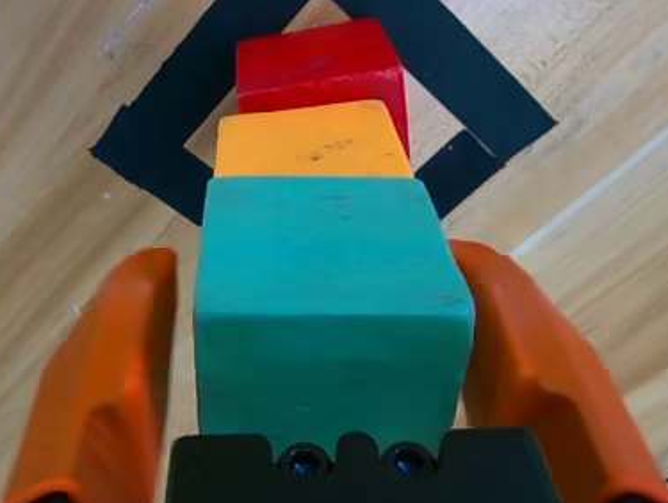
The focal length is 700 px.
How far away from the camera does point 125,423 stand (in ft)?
0.32

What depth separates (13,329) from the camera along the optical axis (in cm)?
24.6

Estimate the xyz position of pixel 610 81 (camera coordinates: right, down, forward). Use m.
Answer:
(0.082, -0.051, 0.216)

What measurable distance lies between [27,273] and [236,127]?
121 mm

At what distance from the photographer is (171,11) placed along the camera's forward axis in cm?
18.9

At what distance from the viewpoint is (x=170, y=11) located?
18.9cm

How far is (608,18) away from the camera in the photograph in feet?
0.67

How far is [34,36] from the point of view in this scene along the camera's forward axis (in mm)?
188

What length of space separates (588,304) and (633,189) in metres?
0.05

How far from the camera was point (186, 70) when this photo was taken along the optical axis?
0.20 m

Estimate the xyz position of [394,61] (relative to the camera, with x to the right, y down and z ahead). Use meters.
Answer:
(0.014, -0.045, 0.166)

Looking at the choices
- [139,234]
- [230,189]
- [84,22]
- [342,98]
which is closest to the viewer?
[230,189]

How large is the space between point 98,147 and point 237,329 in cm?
13.1

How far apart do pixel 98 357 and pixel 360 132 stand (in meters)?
0.07

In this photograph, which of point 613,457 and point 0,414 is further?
point 0,414

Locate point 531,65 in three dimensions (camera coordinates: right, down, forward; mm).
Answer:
(57, -55, 210)

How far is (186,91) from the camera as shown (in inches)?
7.99

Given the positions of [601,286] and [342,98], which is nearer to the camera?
[342,98]

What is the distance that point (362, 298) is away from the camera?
0.338ft

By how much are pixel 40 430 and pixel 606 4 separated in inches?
7.30

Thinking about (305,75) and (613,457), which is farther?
(305,75)

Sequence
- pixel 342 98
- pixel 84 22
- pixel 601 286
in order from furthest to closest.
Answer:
pixel 601 286 → pixel 84 22 → pixel 342 98

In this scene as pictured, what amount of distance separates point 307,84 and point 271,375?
0.08 meters
